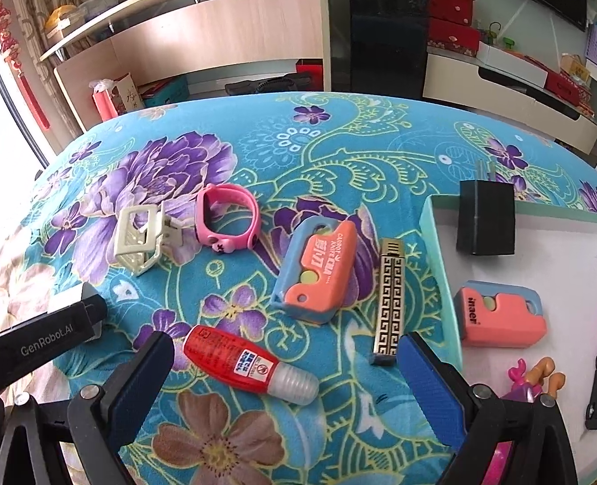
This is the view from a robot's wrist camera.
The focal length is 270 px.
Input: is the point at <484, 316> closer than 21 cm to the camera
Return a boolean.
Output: True
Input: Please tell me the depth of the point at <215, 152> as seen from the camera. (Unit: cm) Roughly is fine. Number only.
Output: 27
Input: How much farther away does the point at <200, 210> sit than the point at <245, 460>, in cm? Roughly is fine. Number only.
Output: 9
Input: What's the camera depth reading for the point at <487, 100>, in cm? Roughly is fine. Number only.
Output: 96
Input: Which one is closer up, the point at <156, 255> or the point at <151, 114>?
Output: point at <156, 255>
